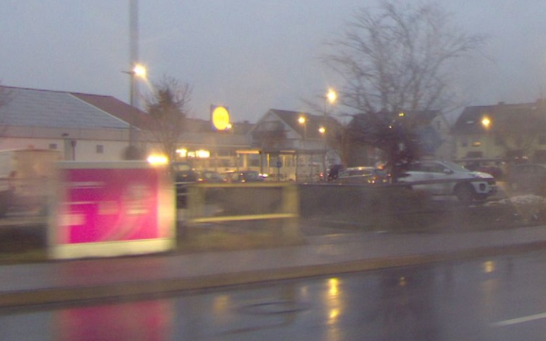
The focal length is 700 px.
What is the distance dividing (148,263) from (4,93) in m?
19.8

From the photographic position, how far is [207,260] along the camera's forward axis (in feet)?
32.5

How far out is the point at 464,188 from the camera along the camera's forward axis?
26.5 m

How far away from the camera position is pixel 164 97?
3670 centimetres

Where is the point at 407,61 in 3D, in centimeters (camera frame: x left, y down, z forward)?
(-422, -331, 2156)

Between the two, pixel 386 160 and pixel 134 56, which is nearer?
pixel 134 56

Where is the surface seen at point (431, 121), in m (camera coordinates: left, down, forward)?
(-3.43, -1.03, 14.85)

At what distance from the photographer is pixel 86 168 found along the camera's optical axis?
11.0 meters

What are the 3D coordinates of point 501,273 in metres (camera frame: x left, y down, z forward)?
(-5.39, 2.34, 16.04)

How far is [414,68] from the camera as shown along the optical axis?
2217cm

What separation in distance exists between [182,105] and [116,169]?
24759mm

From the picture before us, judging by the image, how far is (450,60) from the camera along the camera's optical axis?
22597 mm

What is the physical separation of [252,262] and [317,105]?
44.6 ft

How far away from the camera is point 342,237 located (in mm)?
12332

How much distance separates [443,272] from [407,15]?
10.9 meters

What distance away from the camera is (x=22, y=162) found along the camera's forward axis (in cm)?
2416

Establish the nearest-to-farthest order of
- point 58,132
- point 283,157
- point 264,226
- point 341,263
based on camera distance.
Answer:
point 341,263
point 264,226
point 283,157
point 58,132

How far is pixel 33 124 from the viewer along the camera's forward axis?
4403cm

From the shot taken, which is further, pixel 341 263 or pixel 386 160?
pixel 386 160

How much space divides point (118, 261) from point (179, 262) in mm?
1805

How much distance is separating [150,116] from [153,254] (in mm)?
25617

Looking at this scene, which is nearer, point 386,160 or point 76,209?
point 76,209

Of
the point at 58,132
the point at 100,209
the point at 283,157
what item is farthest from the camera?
the point at 58,132
